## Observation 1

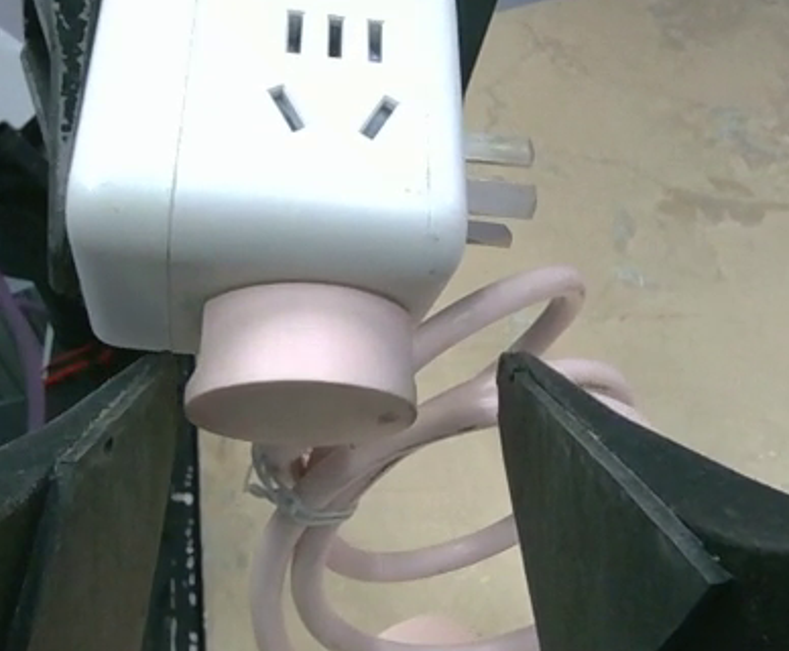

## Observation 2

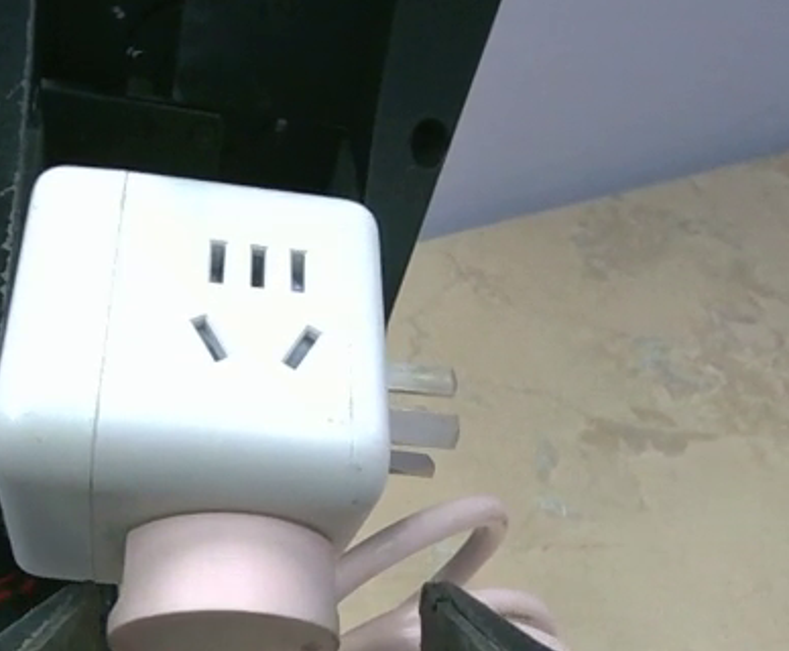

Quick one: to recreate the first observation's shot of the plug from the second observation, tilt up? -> No.
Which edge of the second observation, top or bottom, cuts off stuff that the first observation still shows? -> Bottom.
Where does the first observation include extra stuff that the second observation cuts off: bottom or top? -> Bottom.
